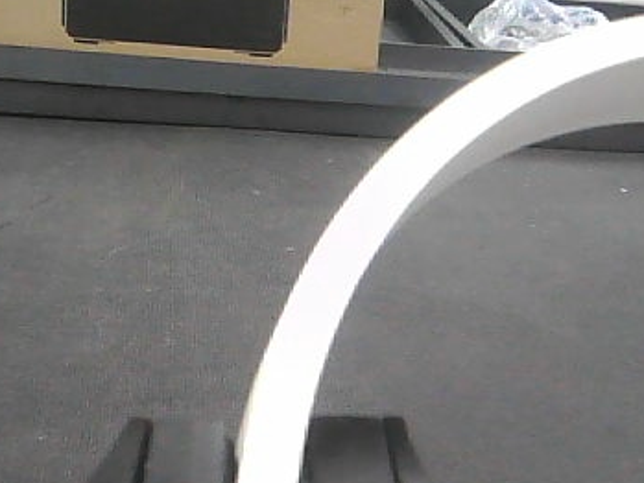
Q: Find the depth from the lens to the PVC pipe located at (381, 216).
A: Depth: 11.3 centimetres.
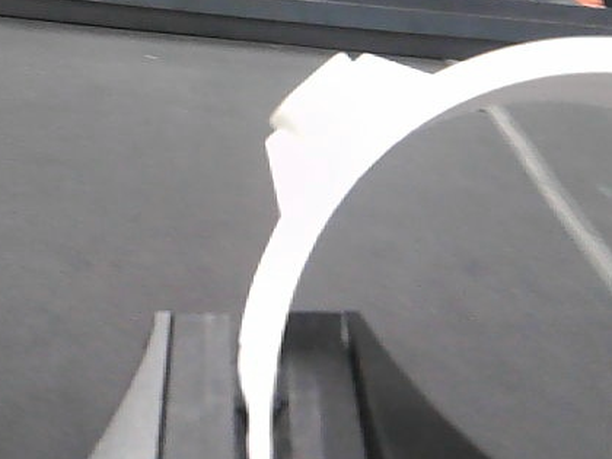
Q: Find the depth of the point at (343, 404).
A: Depth: 9.5 centimetres.
